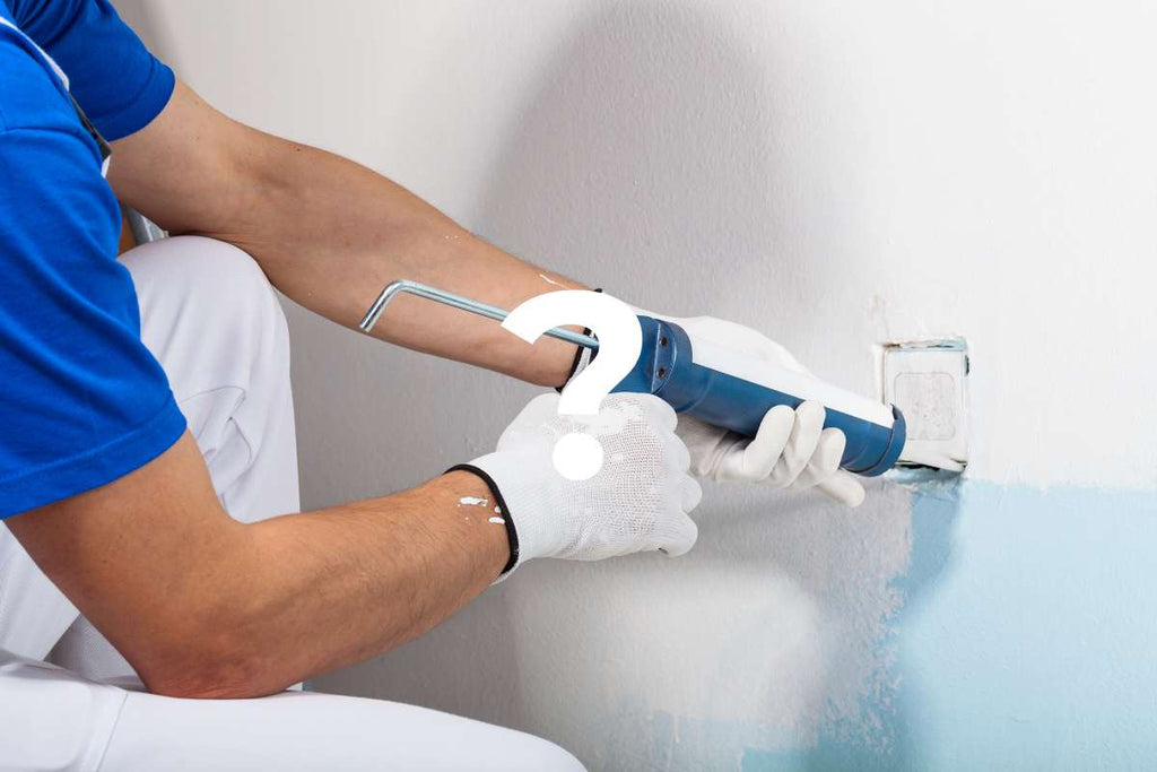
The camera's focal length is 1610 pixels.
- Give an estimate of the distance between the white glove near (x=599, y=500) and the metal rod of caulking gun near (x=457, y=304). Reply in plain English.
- The distance from the white glove near (x=599, y=500) to the metal rod of caulking gun near (x=457, y=304) is 18.9 cm.
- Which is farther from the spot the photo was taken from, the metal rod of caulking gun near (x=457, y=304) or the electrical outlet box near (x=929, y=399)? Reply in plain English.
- Of the pair the metal rod of caulking gun near (x=457, y=304) and the electrical outlet box near (x=929, y=399), the one farther out is the electrical outlet box.
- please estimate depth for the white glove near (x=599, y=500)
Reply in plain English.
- The white glove near (x=599, y=500) has a depth from the camera of 104.8 cm.
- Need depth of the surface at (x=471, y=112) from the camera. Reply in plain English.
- The surface at (x=471, y=112) has a depth from the camera of 136.5 cm.
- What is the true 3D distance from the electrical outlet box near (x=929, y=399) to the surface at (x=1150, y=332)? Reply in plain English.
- A straight line from the electrical outlet box near (x=929, y=399) to the surface at (x=1150, y=332) would be 16.4 cm long.
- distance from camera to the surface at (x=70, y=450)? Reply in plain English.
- Measured from the camera, the surface at (x=70, y=450) is 83.5 cm away.
